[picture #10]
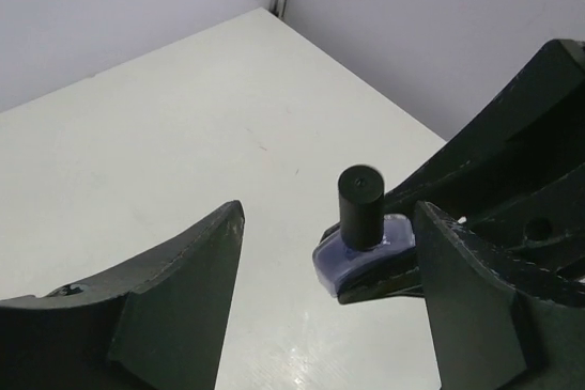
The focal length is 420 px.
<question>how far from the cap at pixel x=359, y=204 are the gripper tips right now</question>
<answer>approximately 2.3 centimeters</answer>
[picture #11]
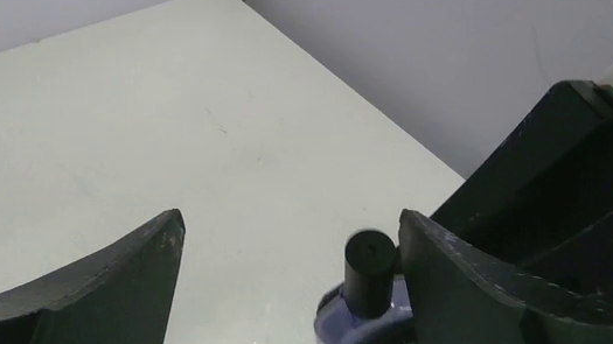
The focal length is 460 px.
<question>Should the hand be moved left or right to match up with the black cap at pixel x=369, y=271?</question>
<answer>right</answer>
